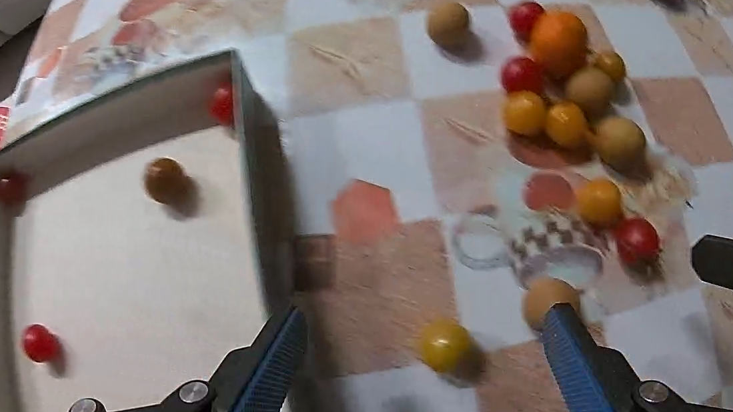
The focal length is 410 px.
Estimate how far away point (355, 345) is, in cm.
16.9
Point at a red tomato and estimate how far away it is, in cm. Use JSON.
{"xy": [638, 244], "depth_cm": 17.0}
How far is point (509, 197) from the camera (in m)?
0.194
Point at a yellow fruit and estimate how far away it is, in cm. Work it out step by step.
Pixel: (523, 108)
Edge pixels: (524, 91), (524, 135)
Size in the image = 135 − 91 = 44 px
Actual size ≈ 2.2 cm
Distance from the camera = focal length × actual size ÷ size in the image = 410 × 2.2 ÷ 44 = 20.5 cm
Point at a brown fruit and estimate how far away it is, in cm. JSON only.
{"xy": [619, 141], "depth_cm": 18.5}
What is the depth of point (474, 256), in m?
0.184
